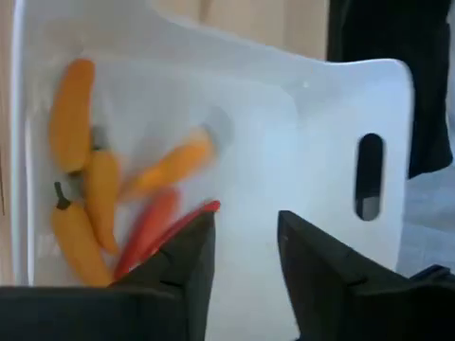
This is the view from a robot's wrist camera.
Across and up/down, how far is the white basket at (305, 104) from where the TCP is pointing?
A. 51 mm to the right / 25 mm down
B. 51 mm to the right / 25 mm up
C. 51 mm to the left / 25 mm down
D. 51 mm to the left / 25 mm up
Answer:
B
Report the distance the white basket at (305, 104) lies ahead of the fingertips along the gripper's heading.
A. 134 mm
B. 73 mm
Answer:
A
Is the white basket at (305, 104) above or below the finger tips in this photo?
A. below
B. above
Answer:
B
